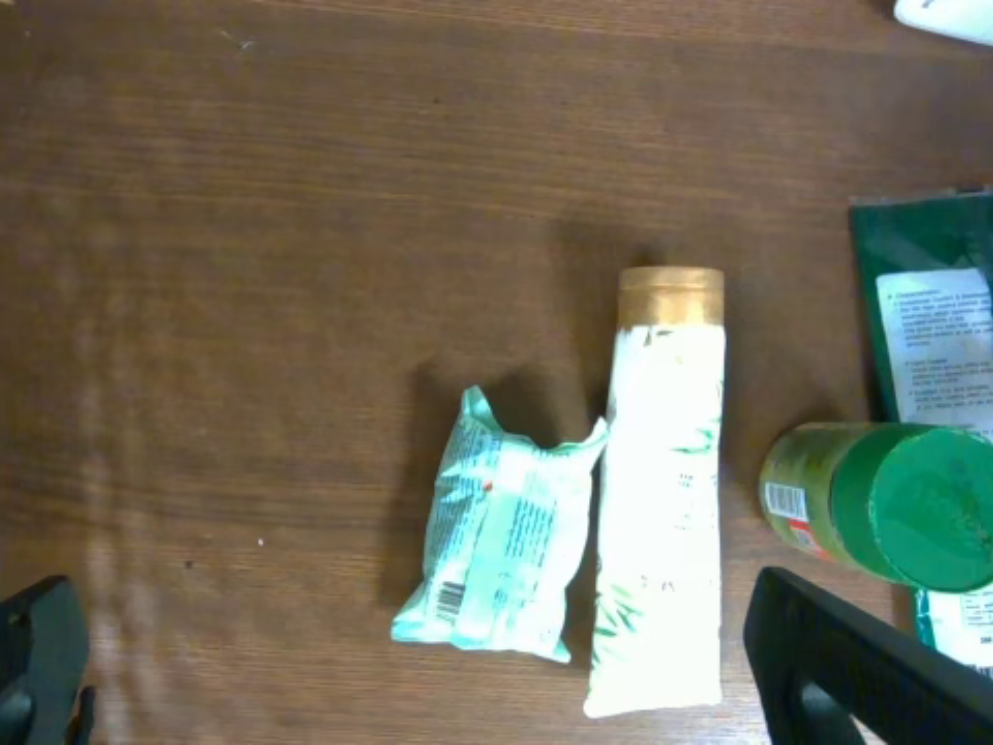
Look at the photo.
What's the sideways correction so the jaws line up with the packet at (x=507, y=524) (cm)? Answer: Right 4.1 cm
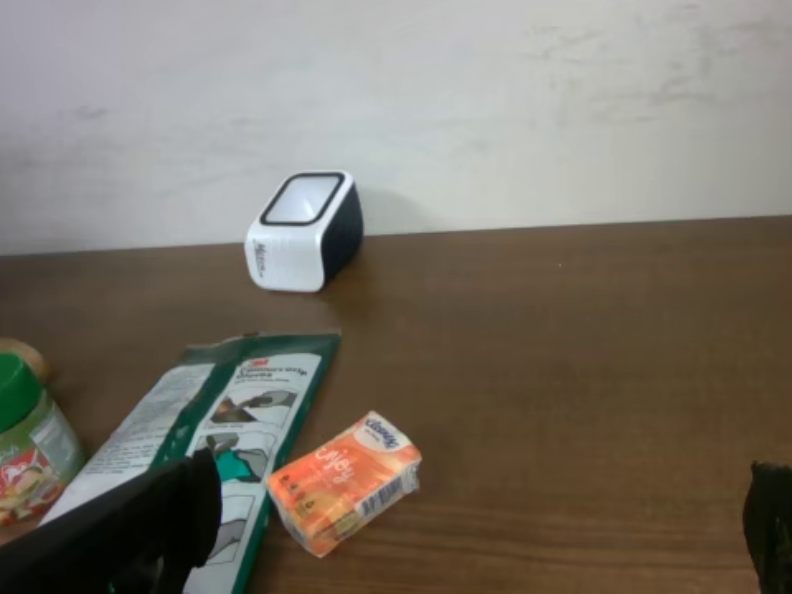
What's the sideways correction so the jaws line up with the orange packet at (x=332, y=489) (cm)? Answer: Left 7.3 cm
